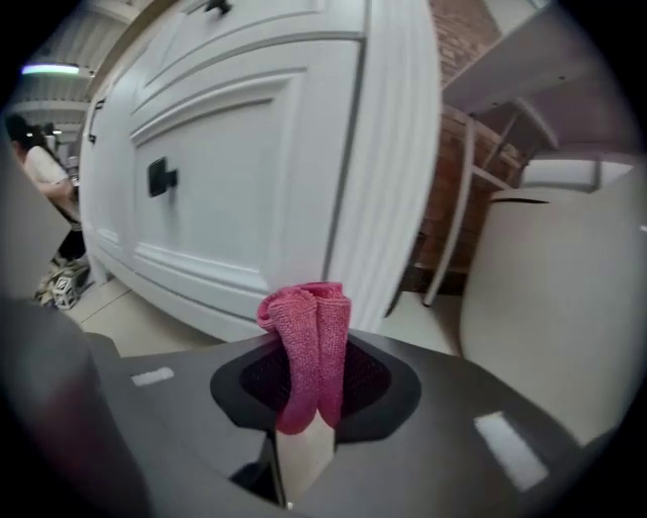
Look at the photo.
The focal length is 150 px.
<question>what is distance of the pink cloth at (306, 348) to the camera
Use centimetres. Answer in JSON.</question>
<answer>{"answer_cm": 6.4}</answer>
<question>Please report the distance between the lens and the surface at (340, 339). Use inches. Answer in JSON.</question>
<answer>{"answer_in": 2.7}</answer>
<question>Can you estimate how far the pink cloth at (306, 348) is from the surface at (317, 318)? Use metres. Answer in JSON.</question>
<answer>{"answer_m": 0.016}</answer>
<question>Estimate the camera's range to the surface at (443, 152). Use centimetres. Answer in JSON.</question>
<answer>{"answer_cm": 42.5}</answer>
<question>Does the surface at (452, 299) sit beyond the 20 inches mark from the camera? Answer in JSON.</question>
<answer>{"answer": true}</answer>
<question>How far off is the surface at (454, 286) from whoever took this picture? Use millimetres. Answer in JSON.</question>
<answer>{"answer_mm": 691}</answer>
